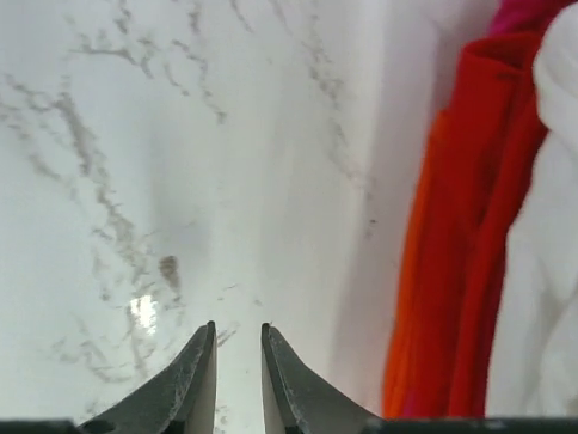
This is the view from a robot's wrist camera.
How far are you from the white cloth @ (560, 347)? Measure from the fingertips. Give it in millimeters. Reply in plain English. Distance from the claw tips to the white cloth @ (560, 347) is estimated at 102 millimetres.
